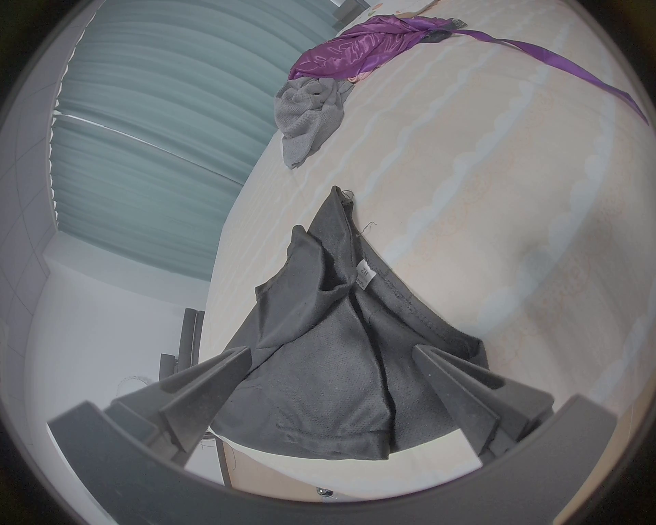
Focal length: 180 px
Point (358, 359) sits 0.114 m from the camera.
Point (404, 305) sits 0.111 m from the camera.
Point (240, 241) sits 0.566 m from the camera.
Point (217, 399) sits 0.056 m from the camera.
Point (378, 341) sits 0.111 m from the camera.
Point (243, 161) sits 1.320 m from the camera.
